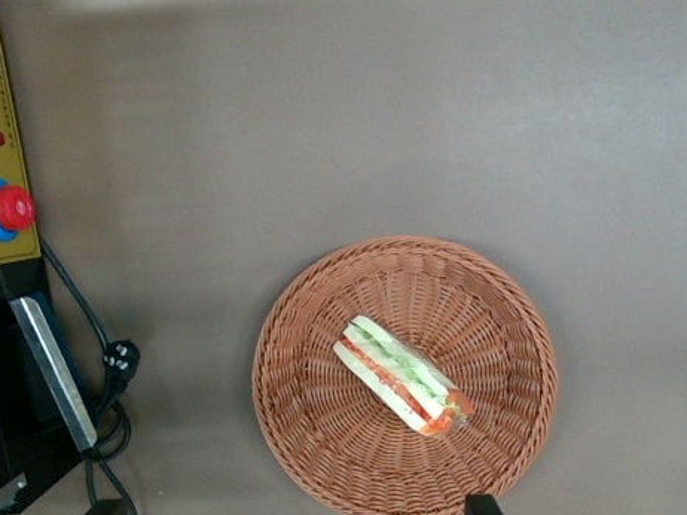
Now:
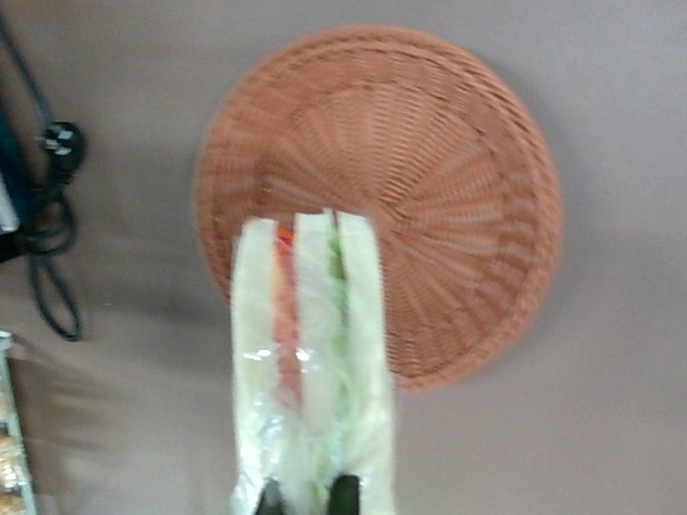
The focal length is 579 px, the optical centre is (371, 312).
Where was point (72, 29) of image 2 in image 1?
[125, 265]
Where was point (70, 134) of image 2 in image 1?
[126, 350]
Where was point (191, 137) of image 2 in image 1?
[234, 336]
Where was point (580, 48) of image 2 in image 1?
[536, 226]
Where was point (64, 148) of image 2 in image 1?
[124, 362]
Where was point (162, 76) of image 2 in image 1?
[206, 291]
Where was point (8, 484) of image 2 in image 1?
out of view
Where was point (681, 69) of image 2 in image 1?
[611, 230]
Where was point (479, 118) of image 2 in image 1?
[474, 288]
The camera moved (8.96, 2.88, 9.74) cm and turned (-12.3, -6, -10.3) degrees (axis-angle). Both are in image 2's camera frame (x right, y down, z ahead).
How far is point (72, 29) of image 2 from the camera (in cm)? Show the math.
Same point in image 1: (125, 265)
Lens distortion: small
With the camera's turn undone = (125, 265) rotated by (12.3, 6, 10.3) degrees = (207, 101)
Disparity in x = 207 − 72 = 135 px
Pixels from centre = 207 − 371 = -164 px
Depth = (focal length × move right − pixels from centre × move ahead) ÷ disparity = (579 × 8.96 − (-164) × 9.74) ÷ 135 = (5187.84 − (-1597.36)) ÷ 135 = 6785.2 ÷ 135 = 50.3 cm
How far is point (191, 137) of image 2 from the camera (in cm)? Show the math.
Same point in image 1: (234, 336)
Lens distortion: small
With the camera's turn undone = (234, 336) rotated by (12.3, 6, 10.3) degrees = (304, 192)
Disparity in x = 304 − 191 = 113 px
Pixels from centre = 304 − 371 = -67 px
Depth = (focal length × move right − pixels from centre × move ahead) ÷ disparity = (579 × 8.96 − (-67) × 9.74) ÷ 113 = (5187.84 − (-652.58)) ÷ 113 = 5840.42 ÷ 113 = 51.7 cm
